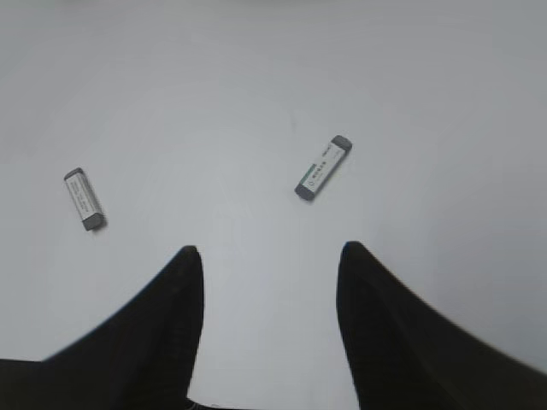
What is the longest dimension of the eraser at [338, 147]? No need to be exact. ~62 mm
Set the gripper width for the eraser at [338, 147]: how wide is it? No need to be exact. ~17 mm
